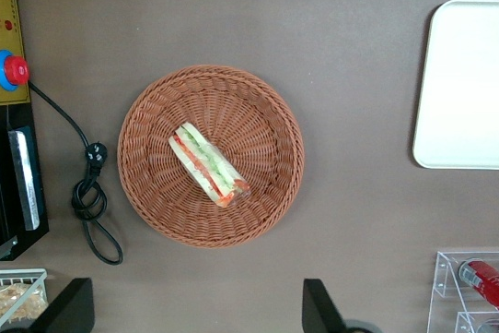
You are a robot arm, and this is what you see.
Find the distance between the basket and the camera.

About 58.1 cm.

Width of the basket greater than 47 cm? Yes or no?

No.

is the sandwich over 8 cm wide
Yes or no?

No.

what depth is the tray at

57.6 cm.

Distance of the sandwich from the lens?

Its depth is about 51.8 cm.

